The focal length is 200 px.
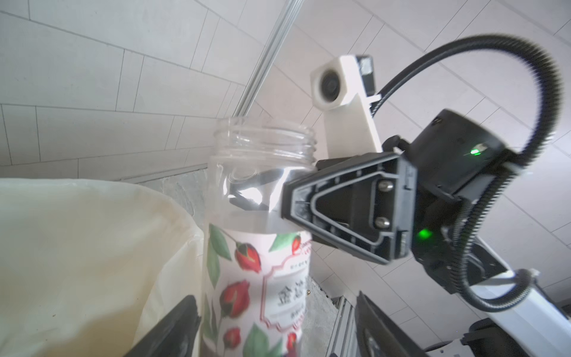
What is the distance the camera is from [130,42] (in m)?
0.38

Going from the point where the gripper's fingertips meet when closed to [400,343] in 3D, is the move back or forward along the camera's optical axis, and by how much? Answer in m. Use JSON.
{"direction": "back", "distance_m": 0.032}

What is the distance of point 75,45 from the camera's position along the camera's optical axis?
13.11 inches

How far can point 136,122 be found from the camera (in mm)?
502

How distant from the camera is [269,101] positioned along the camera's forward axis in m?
0.71

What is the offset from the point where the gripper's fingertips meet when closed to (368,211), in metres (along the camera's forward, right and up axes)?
(0.029, 0.057, 0.036)

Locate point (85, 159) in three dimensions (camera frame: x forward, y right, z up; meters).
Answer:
(0.475, -0.456, 0.062)

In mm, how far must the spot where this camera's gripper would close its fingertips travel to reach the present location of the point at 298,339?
30

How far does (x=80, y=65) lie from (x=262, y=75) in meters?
0.47

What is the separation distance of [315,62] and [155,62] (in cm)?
42.9

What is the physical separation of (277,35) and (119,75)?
44.3cm

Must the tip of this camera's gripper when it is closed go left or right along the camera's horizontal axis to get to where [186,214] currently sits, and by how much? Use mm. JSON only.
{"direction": "left", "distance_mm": 109}

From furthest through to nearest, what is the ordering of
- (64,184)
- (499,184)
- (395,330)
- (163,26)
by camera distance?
(163,26) > (64,184) > (499,184) > (395,330)

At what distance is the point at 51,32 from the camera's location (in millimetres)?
306

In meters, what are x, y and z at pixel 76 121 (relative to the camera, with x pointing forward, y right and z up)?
(0.410, -0.411, 0.127)

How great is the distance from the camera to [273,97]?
700 millimetres

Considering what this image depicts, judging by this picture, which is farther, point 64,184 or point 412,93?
point 412,93

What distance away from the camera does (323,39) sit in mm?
578

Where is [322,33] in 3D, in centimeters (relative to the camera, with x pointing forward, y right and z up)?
(57.6, 13.1, 41.4)

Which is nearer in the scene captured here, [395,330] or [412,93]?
[395,330]

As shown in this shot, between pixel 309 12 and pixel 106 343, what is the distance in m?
0.82

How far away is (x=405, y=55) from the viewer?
1.645 feet

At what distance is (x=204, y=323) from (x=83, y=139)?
1.779 ft

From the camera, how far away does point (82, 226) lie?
0.708 ft

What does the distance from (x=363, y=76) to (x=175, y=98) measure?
1.715ft

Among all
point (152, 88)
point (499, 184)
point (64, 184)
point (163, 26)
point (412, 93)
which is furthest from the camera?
point (412, 93)
